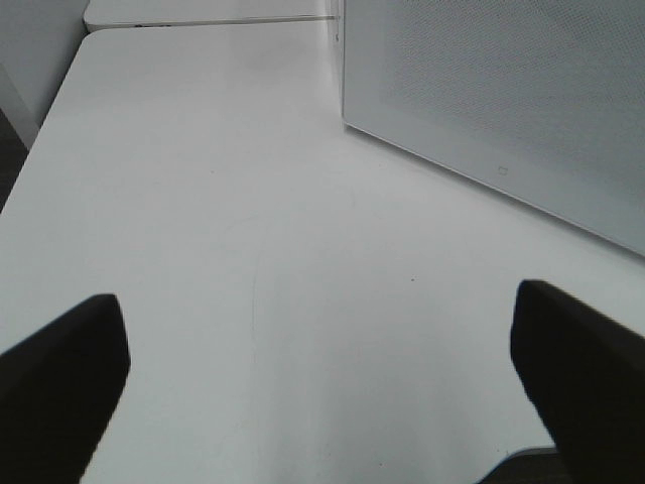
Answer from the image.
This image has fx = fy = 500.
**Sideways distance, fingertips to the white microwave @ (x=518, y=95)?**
154mm right

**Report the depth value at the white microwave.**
about 380mm

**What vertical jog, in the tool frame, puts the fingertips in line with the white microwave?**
26mm up

